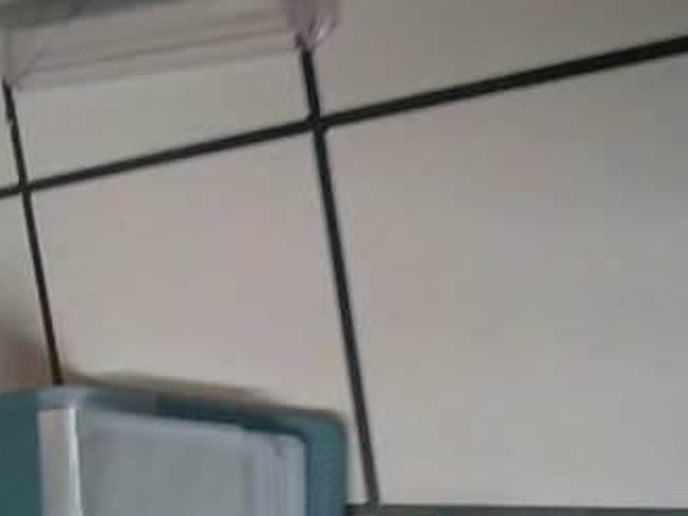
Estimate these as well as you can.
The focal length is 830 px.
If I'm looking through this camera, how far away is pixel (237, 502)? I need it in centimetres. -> 21.9cm
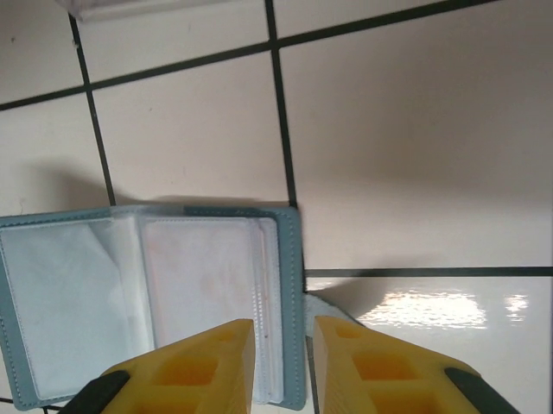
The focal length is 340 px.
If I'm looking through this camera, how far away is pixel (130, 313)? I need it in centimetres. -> 18.2cm
